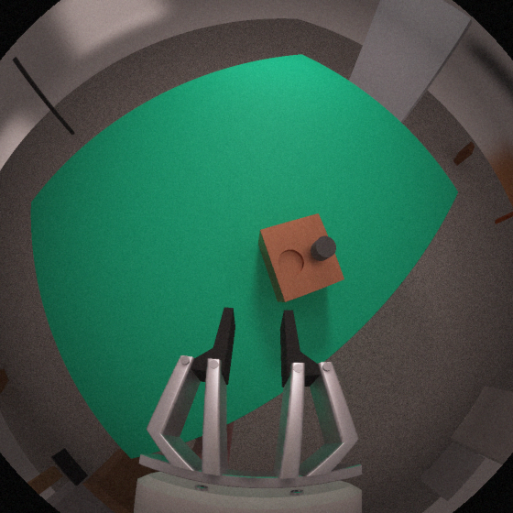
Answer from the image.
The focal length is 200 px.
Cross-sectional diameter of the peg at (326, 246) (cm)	3
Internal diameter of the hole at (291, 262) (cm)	3
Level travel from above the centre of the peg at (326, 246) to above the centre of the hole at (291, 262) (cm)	4
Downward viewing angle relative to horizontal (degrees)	77
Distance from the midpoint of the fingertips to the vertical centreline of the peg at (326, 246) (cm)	11
